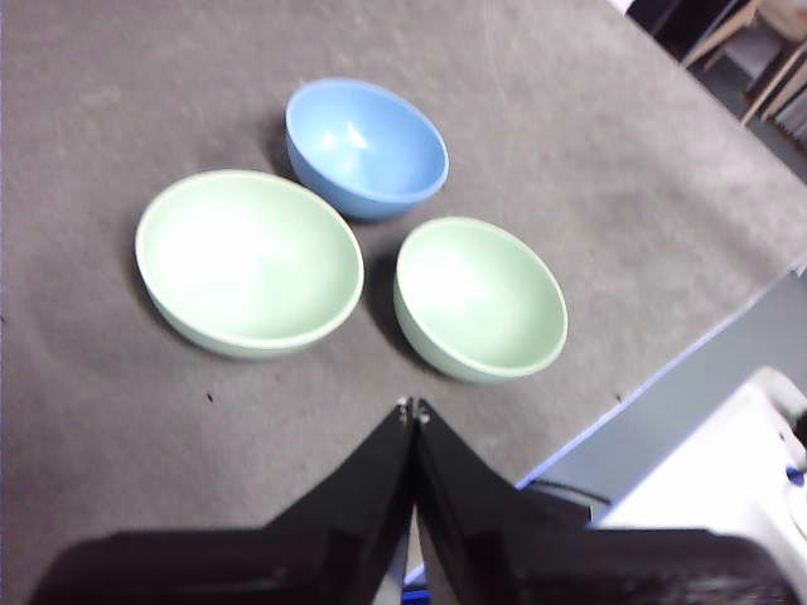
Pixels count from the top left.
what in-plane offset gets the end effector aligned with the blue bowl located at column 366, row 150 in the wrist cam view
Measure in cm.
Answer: To point right at the blue bowl, I need to shift 4.2 centimeters left and 1.9 centimeters up.
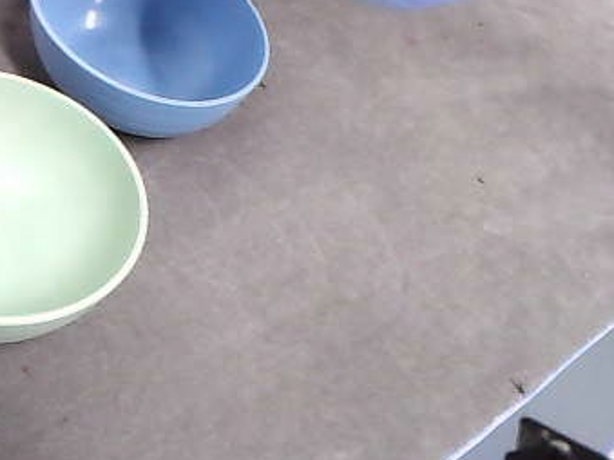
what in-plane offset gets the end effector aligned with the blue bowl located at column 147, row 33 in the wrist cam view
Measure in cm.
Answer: To point right at the blue bowl, I need to shift 5.5 centimeters left and 3.8 centimeters up.
